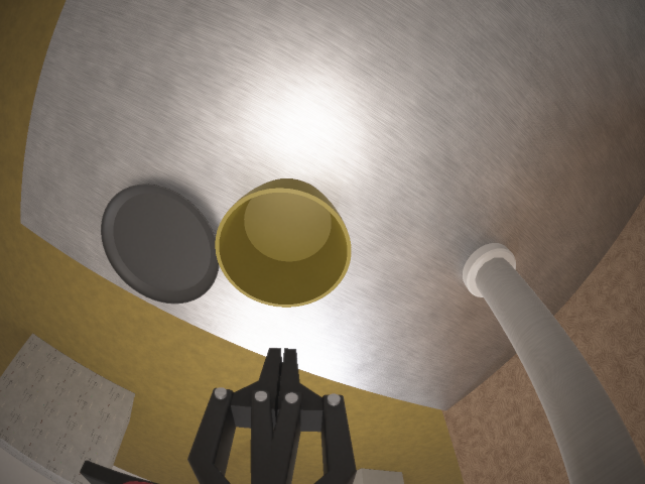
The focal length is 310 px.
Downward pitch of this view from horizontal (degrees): 62
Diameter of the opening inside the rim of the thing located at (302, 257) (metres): 0.138
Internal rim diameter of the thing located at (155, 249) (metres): 0.190
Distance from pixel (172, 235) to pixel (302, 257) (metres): 0.184
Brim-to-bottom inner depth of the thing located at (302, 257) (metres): 0.075
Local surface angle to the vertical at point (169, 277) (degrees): 90
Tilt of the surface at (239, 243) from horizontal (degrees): 78
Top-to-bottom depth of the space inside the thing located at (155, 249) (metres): 0.011
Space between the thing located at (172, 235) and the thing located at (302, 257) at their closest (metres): 0.032
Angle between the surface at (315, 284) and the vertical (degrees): 8
